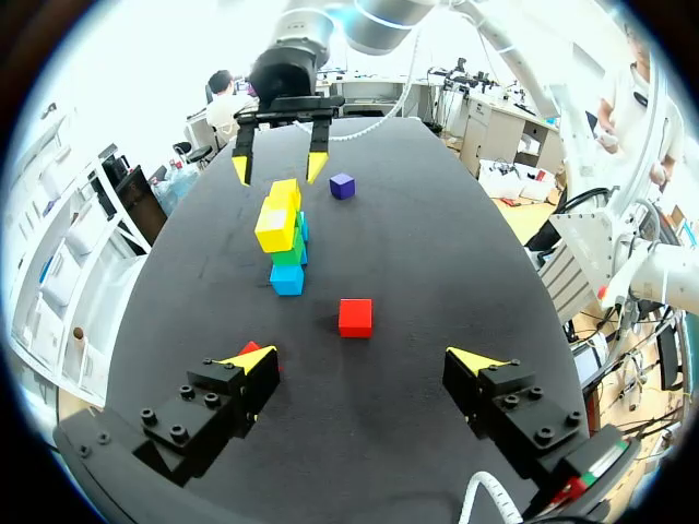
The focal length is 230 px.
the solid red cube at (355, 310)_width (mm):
30
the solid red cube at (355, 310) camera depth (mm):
220
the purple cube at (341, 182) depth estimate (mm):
354
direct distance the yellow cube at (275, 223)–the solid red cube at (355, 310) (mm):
115
